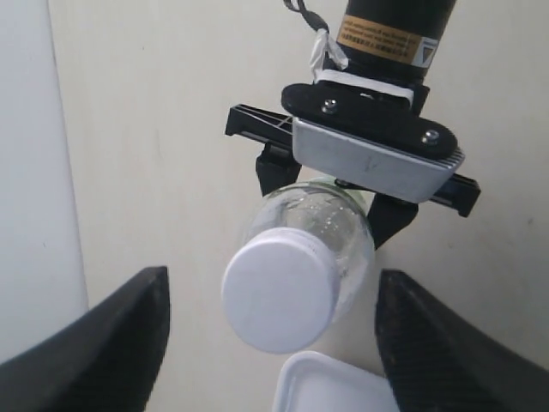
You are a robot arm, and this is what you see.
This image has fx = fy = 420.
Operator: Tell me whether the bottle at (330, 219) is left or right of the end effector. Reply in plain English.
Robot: The bottle at (330, 219) lies to the gripper's right.
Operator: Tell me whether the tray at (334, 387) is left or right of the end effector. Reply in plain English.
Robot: The tray at (334, 387) lies to the gripper's right.
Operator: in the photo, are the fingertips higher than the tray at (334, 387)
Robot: Yes.
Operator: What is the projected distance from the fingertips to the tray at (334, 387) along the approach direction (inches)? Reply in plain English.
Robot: Projected onto the approach axis, the distance from the fingertips to the tray at (334, 387) comes to 6.9in.
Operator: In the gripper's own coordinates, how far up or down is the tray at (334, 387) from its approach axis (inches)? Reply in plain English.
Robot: In the gripper frame, the vertical correction needed to align with the tray at (334, 387) is 8.3in down.
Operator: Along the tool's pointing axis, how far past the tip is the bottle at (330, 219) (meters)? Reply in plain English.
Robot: For the fingertips to be even with the bottle at (330, 219), the arm must advance 0.067m.
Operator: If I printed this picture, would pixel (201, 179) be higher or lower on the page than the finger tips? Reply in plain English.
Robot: In the picture, pixel (201, 179) appears higher than the finger tips.
